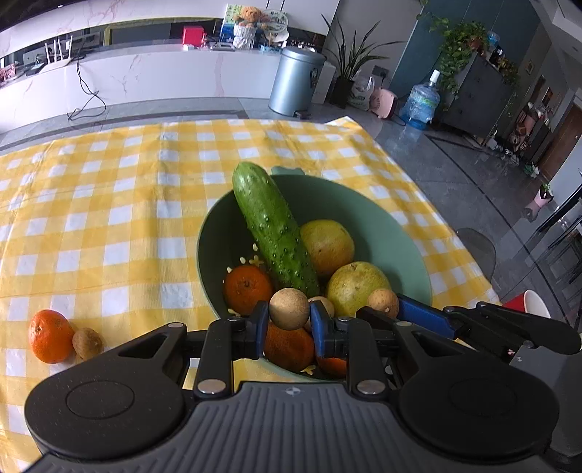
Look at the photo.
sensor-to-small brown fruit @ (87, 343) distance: 16.1 cm.
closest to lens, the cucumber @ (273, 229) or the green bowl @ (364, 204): The cucumber.
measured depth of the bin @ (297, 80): 130.0 cm.
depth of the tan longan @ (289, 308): 13.4 cm.
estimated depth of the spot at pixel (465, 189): 156.8 cm.
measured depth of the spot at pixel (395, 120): 202.5 cm.
